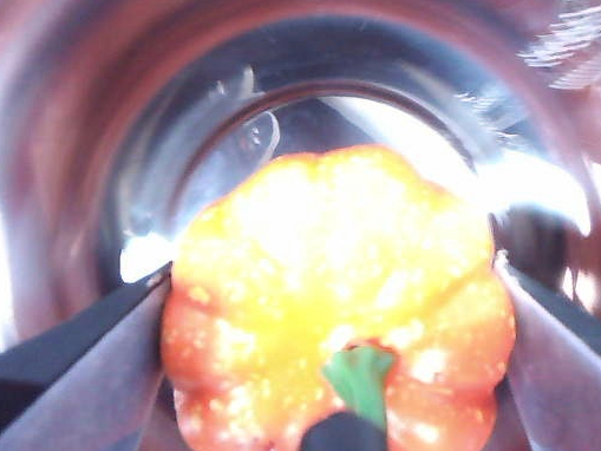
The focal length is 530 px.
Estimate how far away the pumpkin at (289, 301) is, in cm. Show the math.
True span ≈ 6.4 cm
Endpoints: (167, 301), (509, 301)
Apparent span = 509 - 167 = 342 px
Distance = focal length × true span / apparent span = 530 × 6.4 / 342 = 9.9 cm
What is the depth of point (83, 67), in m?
0.15
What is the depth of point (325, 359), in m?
0.09
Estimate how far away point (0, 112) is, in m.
0.14
